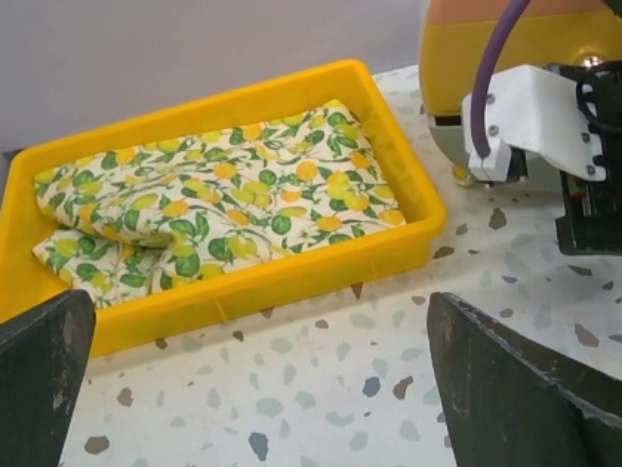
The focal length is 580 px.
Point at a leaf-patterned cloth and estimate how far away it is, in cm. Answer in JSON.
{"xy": [160, 215], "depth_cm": 47.4}
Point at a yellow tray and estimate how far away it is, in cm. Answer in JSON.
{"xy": [19, 282], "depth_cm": 50.4}
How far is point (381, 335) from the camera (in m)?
0.442
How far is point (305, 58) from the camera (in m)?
0.685
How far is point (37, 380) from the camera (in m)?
0.115
